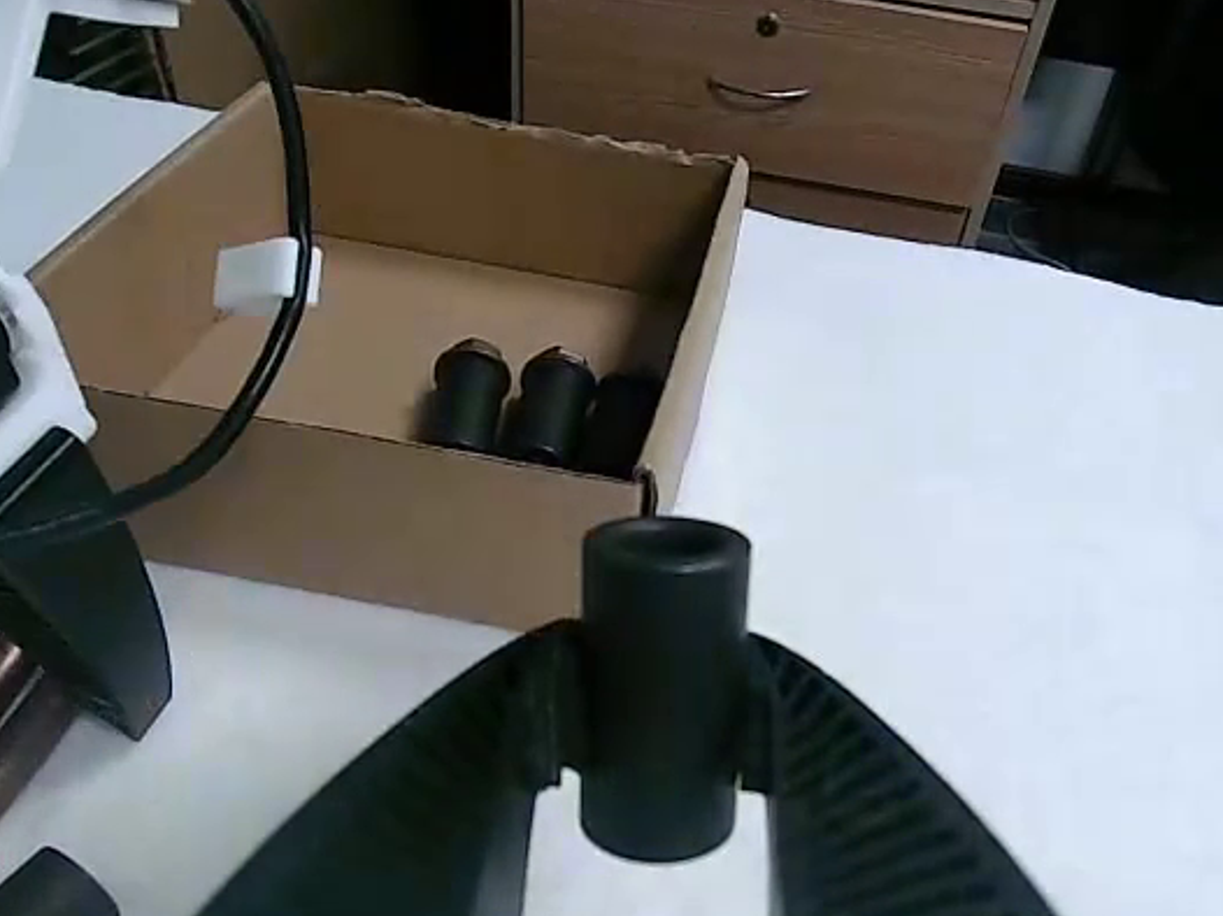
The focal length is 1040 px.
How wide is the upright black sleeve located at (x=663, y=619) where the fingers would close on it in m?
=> Looks like 0.019 m.
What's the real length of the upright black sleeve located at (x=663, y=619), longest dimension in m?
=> It measures roughly 0.042 m.
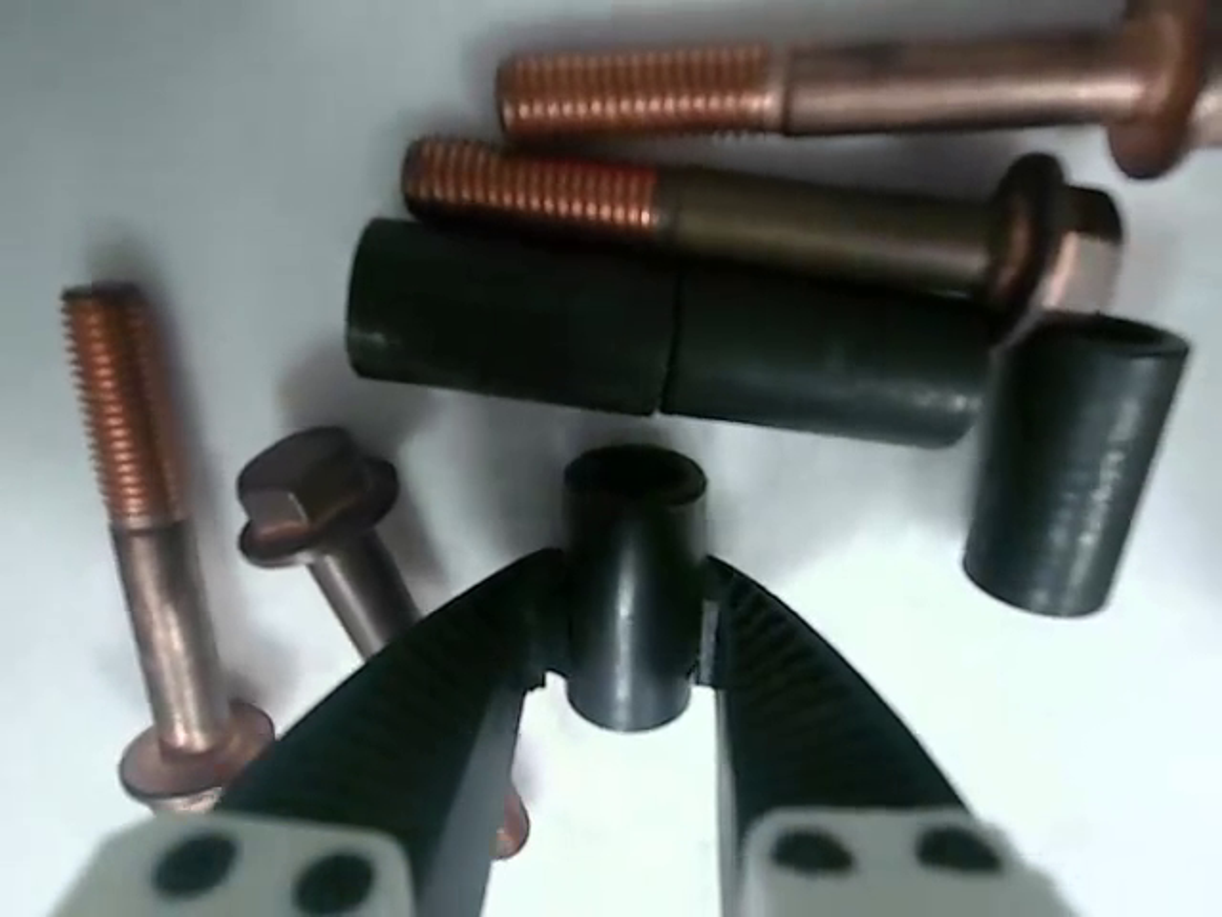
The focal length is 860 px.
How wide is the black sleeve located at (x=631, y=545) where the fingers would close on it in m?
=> Looks like 0.017 m.
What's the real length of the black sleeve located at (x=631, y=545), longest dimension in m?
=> It measures roughly 0.038 m.
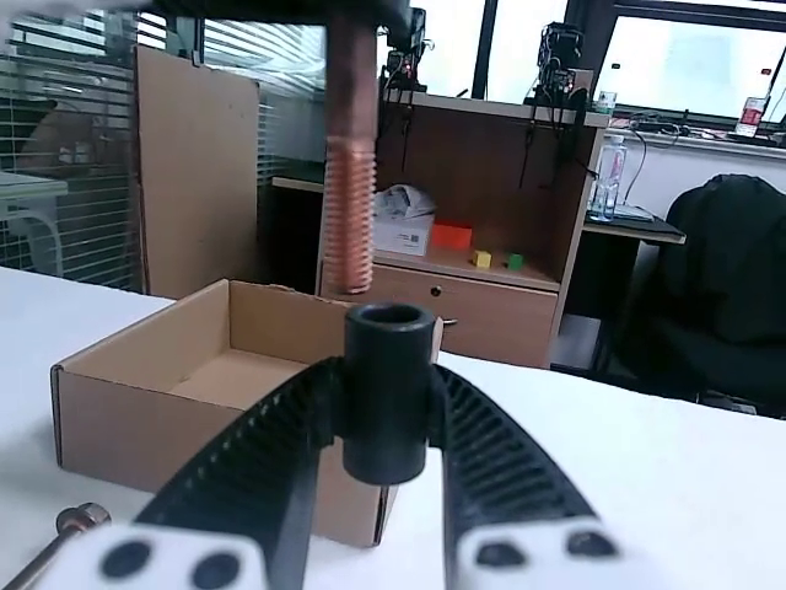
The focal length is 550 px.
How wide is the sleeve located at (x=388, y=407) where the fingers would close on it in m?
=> Looks like 0.020 m.
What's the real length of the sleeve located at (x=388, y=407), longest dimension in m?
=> It measures roughly 0.042 m.
